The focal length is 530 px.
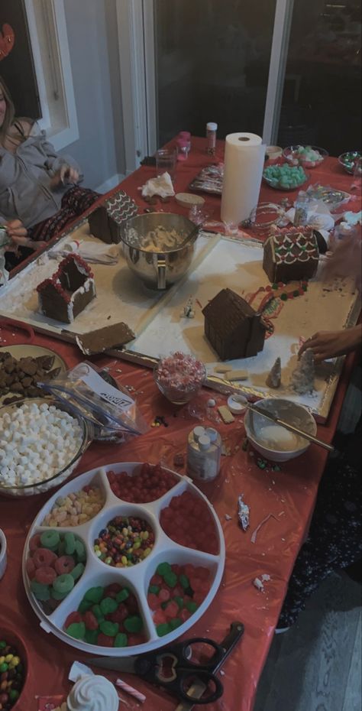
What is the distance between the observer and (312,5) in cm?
336

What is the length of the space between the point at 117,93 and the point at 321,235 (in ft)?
7.99

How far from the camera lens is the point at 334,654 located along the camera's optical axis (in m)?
1.62

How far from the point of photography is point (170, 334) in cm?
158

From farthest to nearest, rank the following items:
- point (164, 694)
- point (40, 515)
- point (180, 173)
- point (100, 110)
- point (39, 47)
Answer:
1. point (100, 110)
2. point (39, 47)
3. point (180, 173)
4. point (40, 515)
5. point (164, 694)

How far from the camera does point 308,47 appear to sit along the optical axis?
357cm

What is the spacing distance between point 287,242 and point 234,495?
38.5 inches

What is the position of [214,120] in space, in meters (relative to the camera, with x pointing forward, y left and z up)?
(4.21, -0.27, 1.88)

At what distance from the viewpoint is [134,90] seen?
3656mm

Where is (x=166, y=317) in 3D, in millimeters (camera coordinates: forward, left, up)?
(1645, 47, 118)

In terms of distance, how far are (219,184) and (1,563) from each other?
1895 millimetres

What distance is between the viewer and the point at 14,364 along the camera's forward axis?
140cm

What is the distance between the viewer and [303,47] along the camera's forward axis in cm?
356

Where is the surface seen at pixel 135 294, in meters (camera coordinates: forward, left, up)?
(1.74, 0.15, 0.20)

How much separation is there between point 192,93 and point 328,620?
3.79 metres

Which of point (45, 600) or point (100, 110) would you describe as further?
point (100, 110)

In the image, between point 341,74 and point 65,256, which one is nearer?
point 65,256

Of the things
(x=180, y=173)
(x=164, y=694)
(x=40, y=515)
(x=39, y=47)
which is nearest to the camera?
(x=164, y=694)

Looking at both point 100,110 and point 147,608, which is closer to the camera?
point 147,608

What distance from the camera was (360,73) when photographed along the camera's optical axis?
3658 millimetres

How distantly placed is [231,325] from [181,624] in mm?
759

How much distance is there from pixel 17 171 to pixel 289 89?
2.27 metres

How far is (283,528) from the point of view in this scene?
109 centimetres
